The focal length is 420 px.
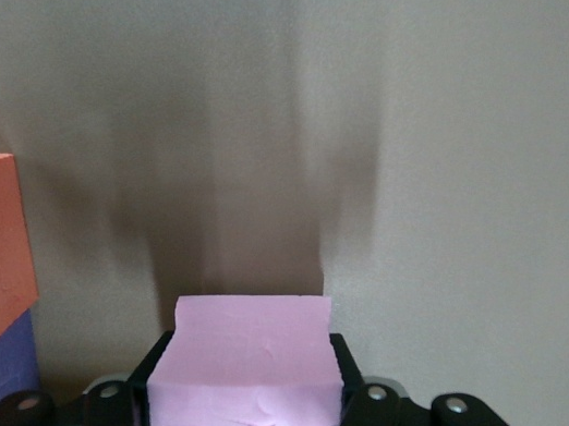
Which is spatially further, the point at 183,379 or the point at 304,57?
the point at 304,57

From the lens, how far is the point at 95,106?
15.3 cm

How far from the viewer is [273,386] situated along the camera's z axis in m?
0.117

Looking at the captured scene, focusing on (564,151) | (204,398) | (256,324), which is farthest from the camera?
(564,151)

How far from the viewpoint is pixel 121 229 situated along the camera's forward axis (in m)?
0.168

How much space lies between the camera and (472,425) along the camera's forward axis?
0.330 ft

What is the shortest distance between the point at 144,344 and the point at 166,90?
0.358 ft

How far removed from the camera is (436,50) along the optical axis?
0.154m

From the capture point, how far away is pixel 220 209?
16.8 cm

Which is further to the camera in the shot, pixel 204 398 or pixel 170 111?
pixel 170 111

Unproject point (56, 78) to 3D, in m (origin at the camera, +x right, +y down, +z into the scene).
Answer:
(-0.083, -0.048, 0.150)

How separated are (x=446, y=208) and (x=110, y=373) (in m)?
0.163

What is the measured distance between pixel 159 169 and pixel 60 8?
6.4 cm

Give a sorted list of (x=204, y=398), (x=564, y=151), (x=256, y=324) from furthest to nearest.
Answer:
(x=564, y=151), (x=256, y=324), (x=204, y=398)

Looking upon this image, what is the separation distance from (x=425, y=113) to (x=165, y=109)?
0.322 feet

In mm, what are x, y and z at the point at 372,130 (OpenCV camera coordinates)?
(34, -32, 162)

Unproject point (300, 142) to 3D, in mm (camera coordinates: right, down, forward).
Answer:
(6, -27, 161)

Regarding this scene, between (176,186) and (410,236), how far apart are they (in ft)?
0.319

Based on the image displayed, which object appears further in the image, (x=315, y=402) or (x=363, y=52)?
(x=363, y=52)

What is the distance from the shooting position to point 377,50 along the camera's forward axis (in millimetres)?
153

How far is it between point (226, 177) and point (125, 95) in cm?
4.7

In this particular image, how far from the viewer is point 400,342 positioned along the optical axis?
19.2 centimetres

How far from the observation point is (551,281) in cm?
18.7
